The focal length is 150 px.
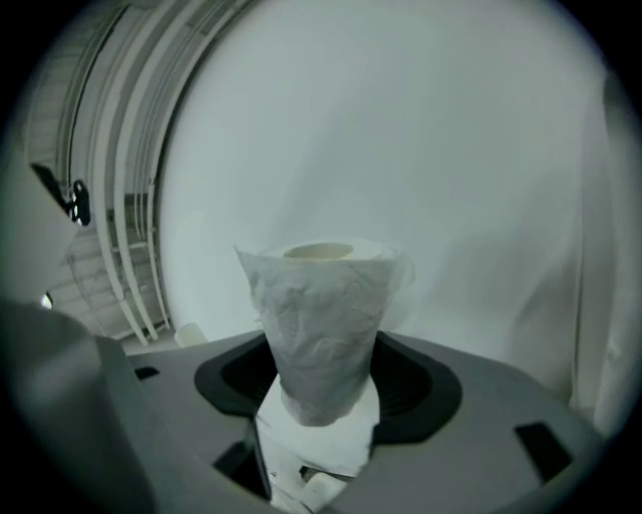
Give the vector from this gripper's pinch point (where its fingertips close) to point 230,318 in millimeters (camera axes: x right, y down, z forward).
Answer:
(-316, 163, 345)

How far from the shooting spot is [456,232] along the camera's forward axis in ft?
0.538

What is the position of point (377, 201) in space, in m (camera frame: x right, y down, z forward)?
(0.077, -0.079, 0.204)

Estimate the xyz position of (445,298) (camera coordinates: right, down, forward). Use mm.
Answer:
(178, 62, 182)

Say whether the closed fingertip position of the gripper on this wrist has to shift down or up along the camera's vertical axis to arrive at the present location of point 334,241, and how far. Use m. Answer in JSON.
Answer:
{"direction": "up", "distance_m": 0.077}

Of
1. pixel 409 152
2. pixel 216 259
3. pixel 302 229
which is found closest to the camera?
pixel 409 152

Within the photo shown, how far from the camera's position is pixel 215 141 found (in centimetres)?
35.7

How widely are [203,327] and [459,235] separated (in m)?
1.016

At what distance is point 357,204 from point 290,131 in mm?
204

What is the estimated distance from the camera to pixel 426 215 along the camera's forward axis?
7.03 inches

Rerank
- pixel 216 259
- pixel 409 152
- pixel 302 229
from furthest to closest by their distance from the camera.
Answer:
pixel 216 259
pixel 302 229
pixel 409 152

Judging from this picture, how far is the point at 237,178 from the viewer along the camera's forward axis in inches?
12.74

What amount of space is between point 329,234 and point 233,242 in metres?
0.275

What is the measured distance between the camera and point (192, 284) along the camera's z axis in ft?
1.893

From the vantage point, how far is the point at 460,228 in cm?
16.1

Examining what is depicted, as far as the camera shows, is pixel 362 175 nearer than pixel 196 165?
Yes

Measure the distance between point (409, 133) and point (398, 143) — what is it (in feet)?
0.078

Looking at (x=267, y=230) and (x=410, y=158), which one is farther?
(x=267, y=230)

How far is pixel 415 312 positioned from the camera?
204 millimetres

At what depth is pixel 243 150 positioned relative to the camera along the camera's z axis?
30.3 centimetres

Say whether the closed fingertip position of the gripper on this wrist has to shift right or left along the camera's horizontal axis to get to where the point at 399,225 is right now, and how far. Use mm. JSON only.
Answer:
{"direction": "right", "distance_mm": 113}

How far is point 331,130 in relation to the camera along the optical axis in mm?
210

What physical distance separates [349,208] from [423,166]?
123 mm

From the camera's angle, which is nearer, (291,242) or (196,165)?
(291,242)

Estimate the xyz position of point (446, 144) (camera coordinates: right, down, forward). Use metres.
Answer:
(0.170, -0.155, 0.145)

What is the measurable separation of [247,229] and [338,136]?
0.892 feet

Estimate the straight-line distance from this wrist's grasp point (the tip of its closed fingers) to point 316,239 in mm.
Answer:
168
